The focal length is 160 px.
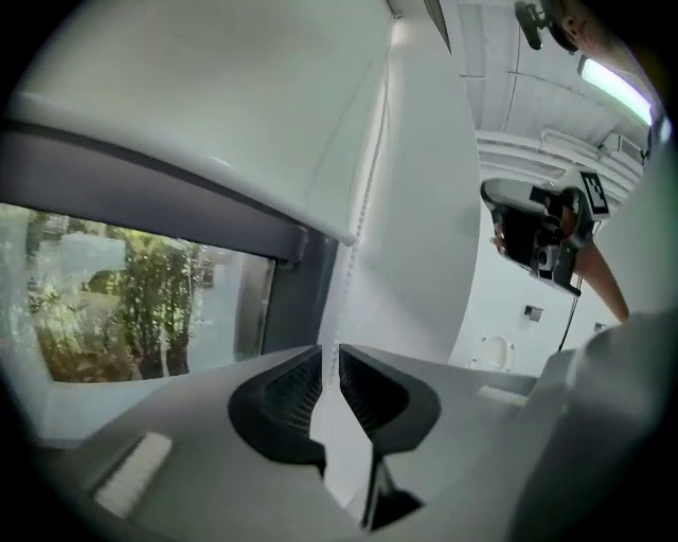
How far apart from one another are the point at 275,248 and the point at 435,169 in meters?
0.302

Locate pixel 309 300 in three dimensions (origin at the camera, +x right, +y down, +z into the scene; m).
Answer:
(-0.046, 0.060, 0.297)

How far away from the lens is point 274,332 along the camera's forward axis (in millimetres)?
341

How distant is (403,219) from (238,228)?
0.825 ft

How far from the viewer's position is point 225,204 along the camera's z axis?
6.62 inches

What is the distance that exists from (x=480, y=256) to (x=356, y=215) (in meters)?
0.219

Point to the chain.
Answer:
[358, 238]

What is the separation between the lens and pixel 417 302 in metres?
0.230

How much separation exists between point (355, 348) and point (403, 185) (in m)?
0.275

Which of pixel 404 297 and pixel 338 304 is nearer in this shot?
pixel 404 297

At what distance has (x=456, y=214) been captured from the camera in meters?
0.203

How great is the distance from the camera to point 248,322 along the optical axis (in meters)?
0.389

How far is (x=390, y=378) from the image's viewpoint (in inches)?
2.37

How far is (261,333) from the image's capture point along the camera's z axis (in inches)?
14.22

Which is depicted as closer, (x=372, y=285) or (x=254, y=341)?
(x=372, y=285)

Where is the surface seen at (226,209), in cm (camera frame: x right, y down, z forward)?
(-13.4, -7.4, 17.1)

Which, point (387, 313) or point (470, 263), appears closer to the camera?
point (470, 263)

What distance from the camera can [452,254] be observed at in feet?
0.671
